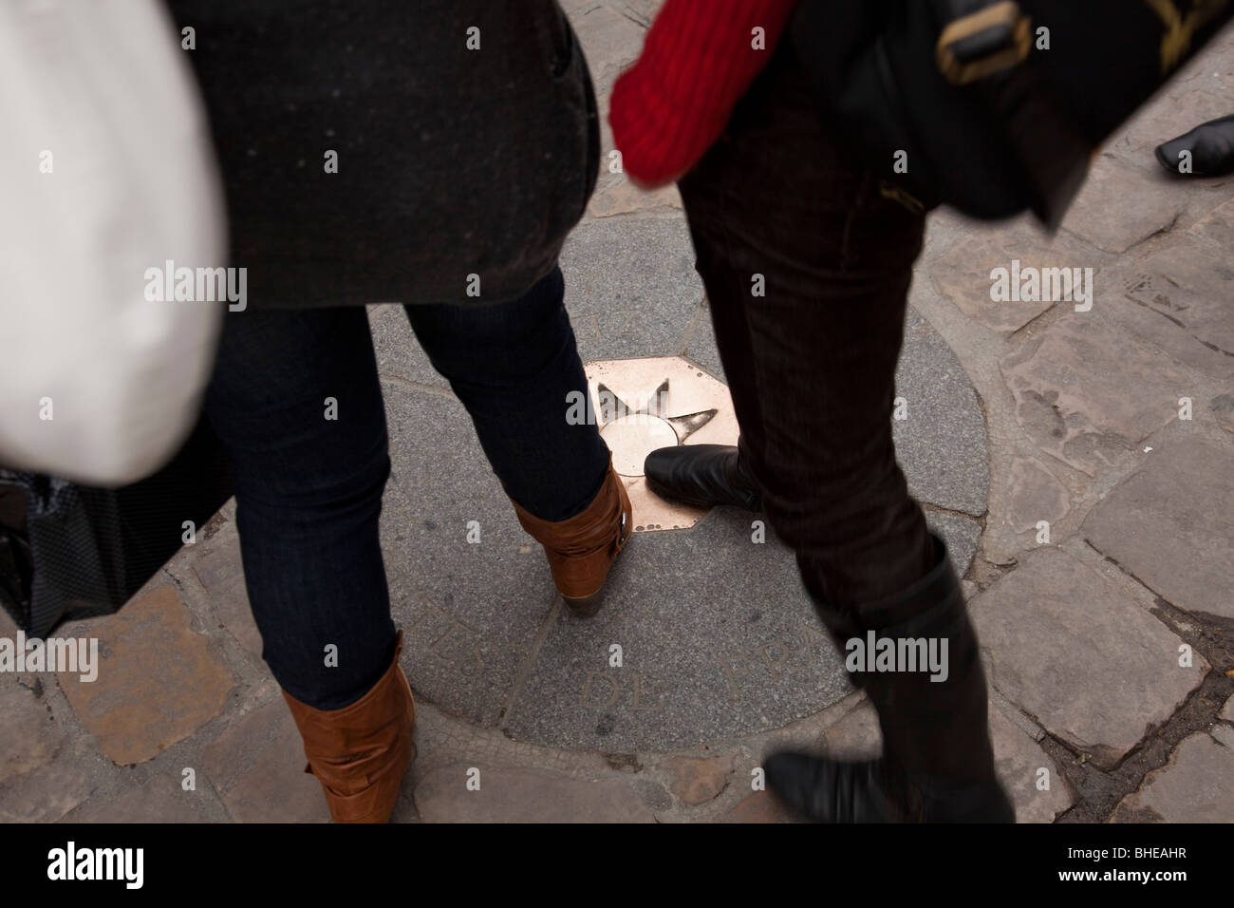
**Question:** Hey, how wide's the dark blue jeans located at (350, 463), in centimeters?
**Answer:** 37.4 centimeters

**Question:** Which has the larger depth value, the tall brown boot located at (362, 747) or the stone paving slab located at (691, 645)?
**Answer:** The stone paving slab

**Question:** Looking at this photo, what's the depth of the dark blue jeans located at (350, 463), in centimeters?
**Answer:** 156.6 centimeters

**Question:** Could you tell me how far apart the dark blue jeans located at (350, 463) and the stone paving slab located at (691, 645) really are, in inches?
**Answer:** 24.4 inches

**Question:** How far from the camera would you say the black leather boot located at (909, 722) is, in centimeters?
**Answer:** 158.7 centimeters

